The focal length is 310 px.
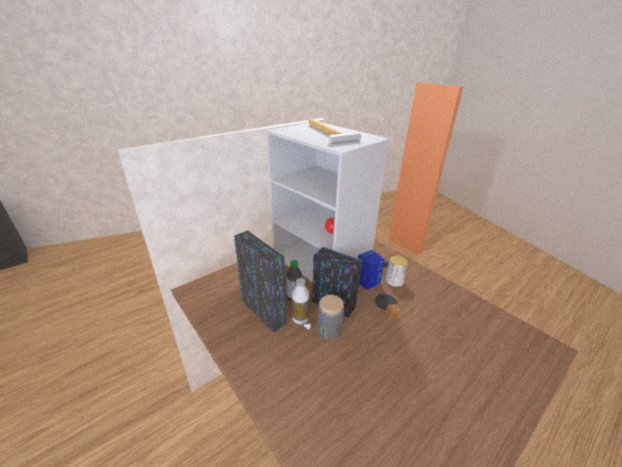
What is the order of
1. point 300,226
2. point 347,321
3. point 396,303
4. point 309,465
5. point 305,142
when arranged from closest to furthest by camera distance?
point 309,465
point 305,142
point 347,321
point 396,303
point 300,226

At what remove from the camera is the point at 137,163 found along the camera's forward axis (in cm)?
114.1

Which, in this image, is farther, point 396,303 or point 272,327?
point 396,303

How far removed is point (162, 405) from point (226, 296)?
3.465 feet

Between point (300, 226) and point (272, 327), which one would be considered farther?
point (300, 226)

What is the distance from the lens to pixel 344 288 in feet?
3.512

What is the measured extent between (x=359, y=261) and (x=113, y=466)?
1601 mm

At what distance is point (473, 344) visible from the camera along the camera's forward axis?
1037mm

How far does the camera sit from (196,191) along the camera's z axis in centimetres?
133.3

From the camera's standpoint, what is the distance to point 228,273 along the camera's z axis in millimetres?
1328

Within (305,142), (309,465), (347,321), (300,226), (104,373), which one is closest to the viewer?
(309,465)

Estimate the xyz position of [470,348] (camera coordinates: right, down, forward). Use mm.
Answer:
(528, 379, 1023)

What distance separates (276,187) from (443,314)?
0.812 meters

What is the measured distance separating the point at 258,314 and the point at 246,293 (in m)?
0.086

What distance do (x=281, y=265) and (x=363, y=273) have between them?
432 mm

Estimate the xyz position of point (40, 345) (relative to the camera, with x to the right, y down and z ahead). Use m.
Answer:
(-1.828, 0.755, 2.095)

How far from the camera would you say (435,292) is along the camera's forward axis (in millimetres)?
1254

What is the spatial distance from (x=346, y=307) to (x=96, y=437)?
1.566 m

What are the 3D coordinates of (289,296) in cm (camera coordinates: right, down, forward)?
(-8.2, 24.3, 118.7)

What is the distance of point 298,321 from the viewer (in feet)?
3.582

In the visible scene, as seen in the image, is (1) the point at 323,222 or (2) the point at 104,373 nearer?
(1) the point at 323,222

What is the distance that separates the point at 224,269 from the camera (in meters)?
1.350

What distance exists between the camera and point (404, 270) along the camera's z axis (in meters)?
1.234
